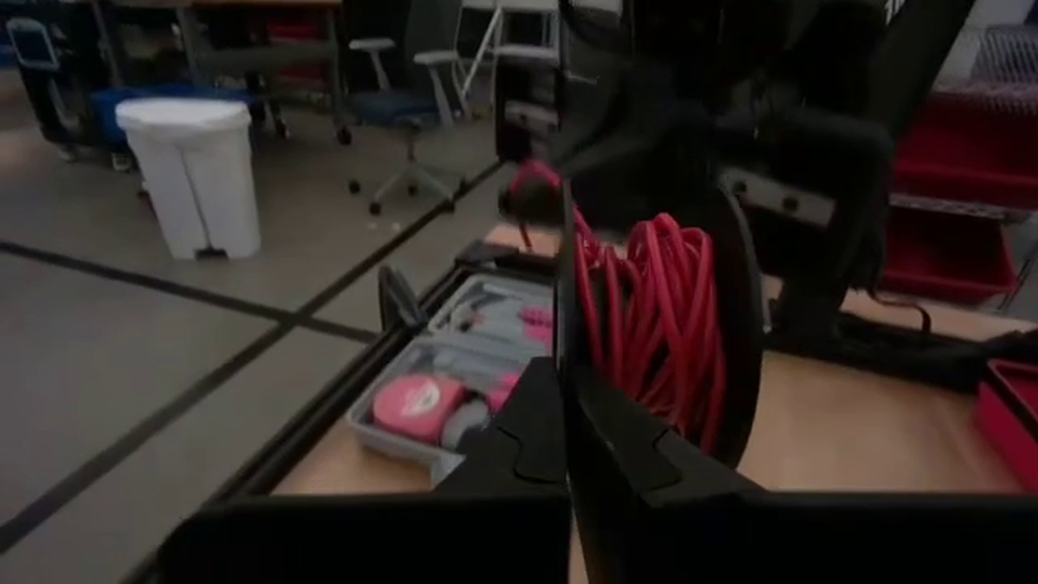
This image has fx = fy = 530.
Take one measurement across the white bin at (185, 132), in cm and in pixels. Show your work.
Actual span ≈ 64.3 cm
Edges: (181, 100), (195, 257)
Span in pixels = sqrt((195 - 181)^2 + (257 - 100)^2) = 158 px
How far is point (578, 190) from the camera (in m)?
0.193
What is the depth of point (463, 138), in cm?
409.0
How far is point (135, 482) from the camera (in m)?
1.259
